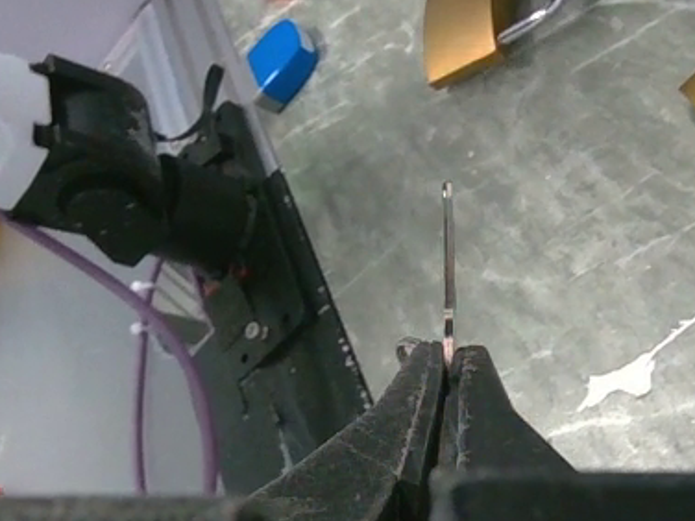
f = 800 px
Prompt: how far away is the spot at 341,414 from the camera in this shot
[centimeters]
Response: approximately 44.1 cm

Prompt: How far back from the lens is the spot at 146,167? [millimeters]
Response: approximately 449 mm

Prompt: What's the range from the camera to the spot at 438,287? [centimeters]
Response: approximately 41.5 cm

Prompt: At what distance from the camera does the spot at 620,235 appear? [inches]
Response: approximately 13.6 in

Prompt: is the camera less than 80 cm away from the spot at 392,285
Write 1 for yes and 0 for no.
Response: 1

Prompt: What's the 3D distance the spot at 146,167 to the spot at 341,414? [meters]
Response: approximately 0.167 m

